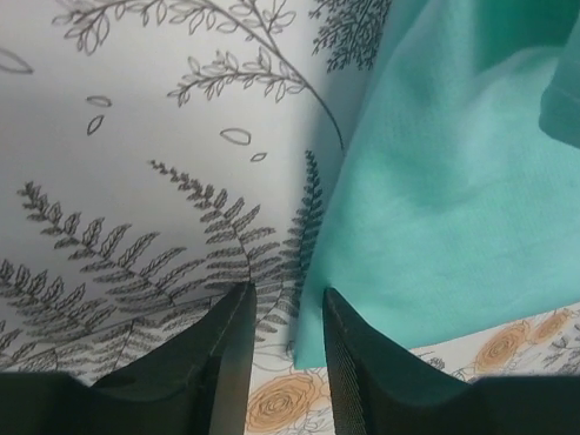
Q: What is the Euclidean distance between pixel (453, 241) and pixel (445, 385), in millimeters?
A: approximately 90 mm
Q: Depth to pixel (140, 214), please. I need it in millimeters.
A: approximately 120 mm
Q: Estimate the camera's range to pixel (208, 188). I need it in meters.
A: approximately 0.124 m
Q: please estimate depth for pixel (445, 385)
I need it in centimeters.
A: approximately 7.0 cm
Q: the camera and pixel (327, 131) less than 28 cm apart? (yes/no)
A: yes
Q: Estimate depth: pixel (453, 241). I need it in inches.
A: approximately 6.0 in
